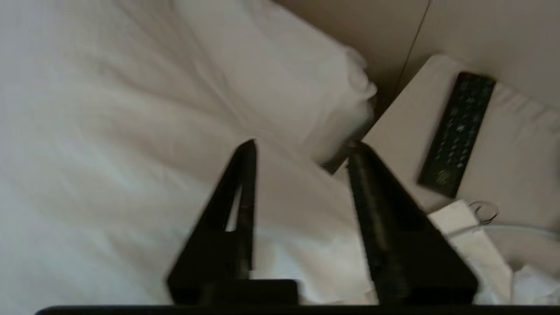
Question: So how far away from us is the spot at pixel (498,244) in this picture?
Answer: 14.1in

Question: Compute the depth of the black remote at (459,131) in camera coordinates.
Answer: 15.6in

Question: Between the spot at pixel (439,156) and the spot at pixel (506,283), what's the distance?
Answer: 6.8in

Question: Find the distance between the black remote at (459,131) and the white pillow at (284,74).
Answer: 10.2in

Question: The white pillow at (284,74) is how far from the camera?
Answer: 15.0in

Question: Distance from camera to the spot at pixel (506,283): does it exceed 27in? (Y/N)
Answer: N

